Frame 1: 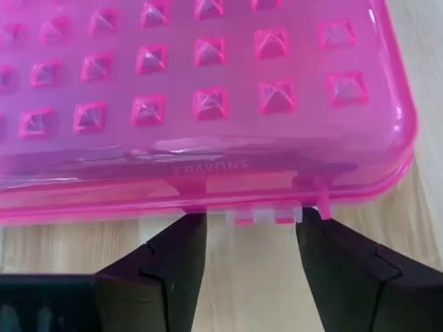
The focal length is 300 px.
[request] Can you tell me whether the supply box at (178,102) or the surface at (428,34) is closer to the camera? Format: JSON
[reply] {"value": "supply box at (178,102)"}
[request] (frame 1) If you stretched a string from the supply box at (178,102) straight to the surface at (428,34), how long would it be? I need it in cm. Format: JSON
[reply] {"value_cm": 14.4}
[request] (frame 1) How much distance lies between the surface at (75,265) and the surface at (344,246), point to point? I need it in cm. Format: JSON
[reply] {"value_cm": 13.3}
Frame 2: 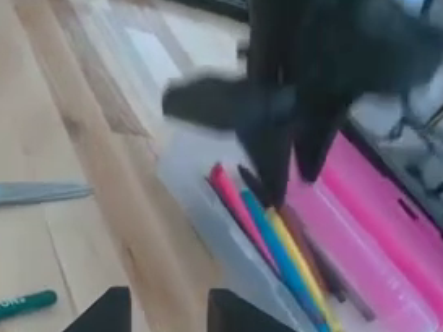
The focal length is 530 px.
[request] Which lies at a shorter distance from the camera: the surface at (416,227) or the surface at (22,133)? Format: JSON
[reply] {"value": "surface at (22,133)"}
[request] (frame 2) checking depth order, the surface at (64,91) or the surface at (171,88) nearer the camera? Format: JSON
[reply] {"value": "surface at (171,88)"}
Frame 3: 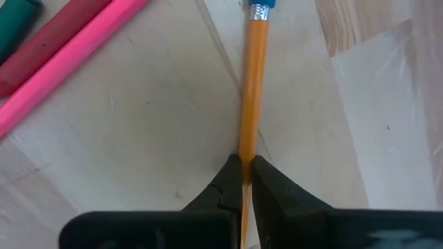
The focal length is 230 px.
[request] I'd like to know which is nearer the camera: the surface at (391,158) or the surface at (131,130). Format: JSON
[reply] {"value": "surface at (131,130)"}
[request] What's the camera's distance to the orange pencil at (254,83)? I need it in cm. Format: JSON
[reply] {"value_cm": 9.3}
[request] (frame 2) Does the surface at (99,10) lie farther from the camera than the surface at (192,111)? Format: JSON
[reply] {"value": true}
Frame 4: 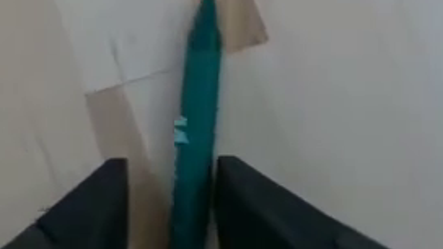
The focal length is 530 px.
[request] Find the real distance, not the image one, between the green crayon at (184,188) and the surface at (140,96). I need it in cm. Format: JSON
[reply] {"value_cm": 1.9}
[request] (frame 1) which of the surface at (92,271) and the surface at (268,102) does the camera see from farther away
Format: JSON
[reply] {"value": "surface at (92,271)"}
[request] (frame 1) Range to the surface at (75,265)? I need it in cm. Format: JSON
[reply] {"value_cm": 14.9}
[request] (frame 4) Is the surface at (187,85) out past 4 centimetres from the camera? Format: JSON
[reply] {"value": true}
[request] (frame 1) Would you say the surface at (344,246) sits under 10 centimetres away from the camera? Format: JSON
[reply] {"value": true}
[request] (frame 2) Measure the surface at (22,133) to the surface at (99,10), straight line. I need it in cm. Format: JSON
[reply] {"value_cm": 26.7}
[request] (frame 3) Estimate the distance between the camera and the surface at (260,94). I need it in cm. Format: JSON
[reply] {"value_cm": 9.5}
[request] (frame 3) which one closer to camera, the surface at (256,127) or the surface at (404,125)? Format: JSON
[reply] {"value": "surface at (256,127)"}
